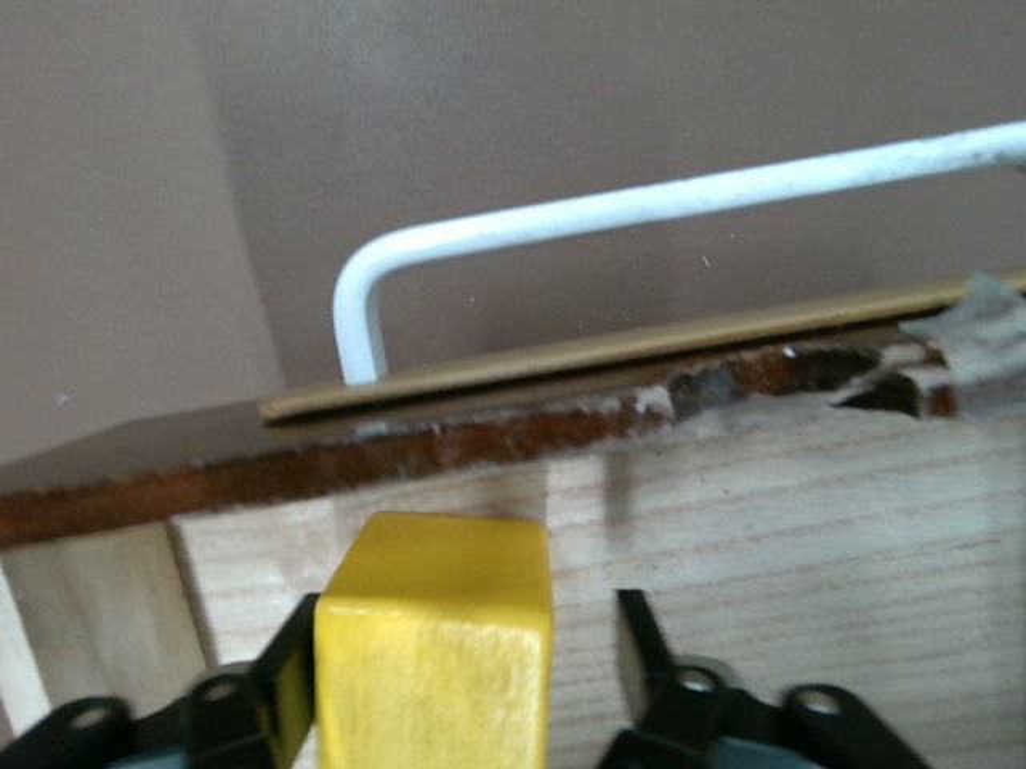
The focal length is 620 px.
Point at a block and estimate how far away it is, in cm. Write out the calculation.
Pixel: (433, 625)
Opposite edges: (315, 640), (550, 640)
Size in the image = 550 - 315 = 235 px
Physical size ≈ 4.9 cm
Distance = focal length · physical size / size in the image = 620 · 4.9 / 235 = 12.9 cm
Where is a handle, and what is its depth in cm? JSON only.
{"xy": [999, 144], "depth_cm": 11.5}
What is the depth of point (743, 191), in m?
0.117
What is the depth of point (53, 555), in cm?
13.4
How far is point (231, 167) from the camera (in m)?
0.254
